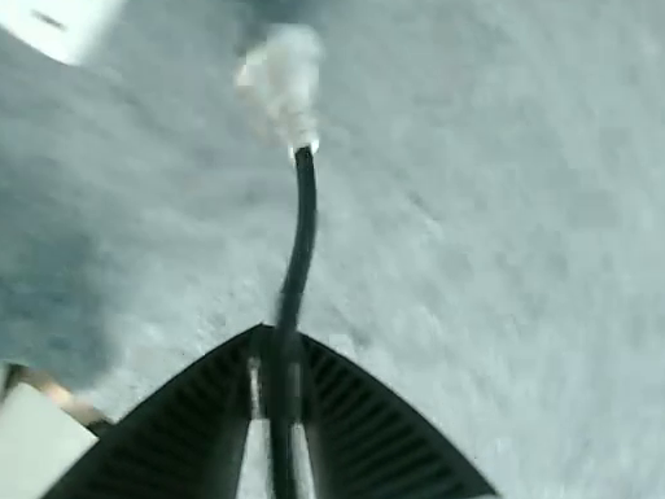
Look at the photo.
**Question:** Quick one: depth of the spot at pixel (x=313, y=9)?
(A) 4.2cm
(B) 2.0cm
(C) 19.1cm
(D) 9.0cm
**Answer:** (C) 19.1cm

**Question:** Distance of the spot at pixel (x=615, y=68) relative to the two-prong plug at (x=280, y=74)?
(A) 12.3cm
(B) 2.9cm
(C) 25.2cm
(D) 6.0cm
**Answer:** (A) 12.3cm

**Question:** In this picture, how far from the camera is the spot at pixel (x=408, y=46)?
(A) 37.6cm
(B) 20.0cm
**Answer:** (B) 20.0cm

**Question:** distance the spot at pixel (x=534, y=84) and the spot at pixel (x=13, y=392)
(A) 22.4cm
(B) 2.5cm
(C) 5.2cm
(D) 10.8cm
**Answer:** (A) 22.4cm

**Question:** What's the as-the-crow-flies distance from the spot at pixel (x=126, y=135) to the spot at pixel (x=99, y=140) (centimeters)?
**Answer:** 0.9cm

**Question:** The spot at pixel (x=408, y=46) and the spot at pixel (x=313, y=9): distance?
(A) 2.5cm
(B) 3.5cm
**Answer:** (B) 3.5cm

